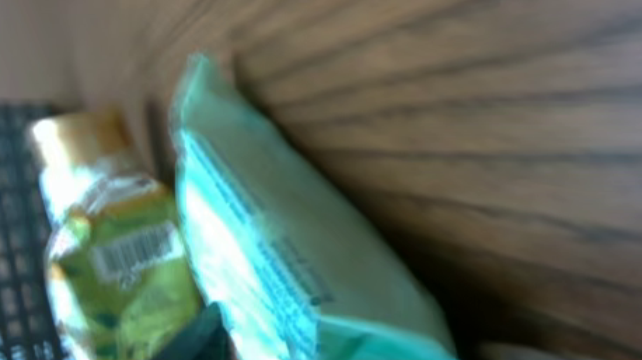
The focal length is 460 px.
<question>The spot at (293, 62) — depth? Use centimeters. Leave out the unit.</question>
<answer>12.7</answer>
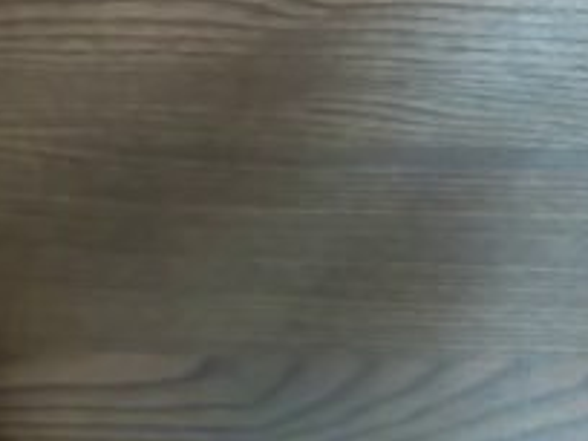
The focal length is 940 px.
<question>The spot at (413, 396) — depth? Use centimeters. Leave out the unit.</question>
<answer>41.0</answer>
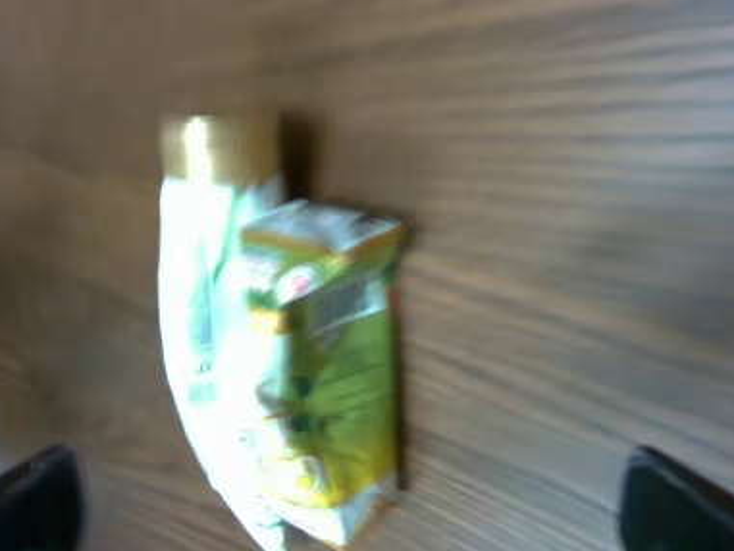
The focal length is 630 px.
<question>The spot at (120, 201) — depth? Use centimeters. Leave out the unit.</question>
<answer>37.3</answer>
